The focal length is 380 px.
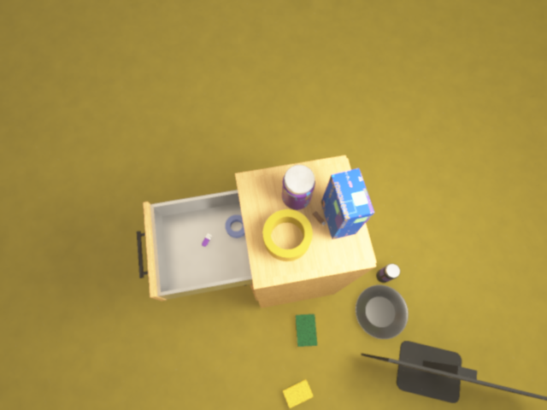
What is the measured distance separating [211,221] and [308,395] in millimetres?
727

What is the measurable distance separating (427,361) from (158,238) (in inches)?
39.82

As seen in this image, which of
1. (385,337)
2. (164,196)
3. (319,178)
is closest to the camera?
(319,178)

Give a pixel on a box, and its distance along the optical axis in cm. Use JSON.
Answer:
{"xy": [346, 203], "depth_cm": 73.7}

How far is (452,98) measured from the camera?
5.672 ft

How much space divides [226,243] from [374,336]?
718mm

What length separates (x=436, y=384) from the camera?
4.352 feet

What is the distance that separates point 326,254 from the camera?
2.866 ft

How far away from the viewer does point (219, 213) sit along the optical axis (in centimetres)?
102.5

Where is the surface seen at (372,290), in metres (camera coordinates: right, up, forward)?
(0.373, -0.325, 1.426)

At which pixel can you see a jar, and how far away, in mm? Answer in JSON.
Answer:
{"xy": [297, 187], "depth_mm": 806}

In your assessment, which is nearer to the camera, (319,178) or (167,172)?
(319,178)

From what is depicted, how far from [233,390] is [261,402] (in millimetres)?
104

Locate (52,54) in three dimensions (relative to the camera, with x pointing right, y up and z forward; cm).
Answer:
(-105.3, 71.9, 179.9)

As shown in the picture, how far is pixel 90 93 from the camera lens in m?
1.73

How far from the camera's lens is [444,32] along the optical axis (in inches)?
72.99

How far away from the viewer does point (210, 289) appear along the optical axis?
0.94 m

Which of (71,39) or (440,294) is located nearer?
(440,294)

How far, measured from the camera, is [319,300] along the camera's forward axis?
4.690 ft
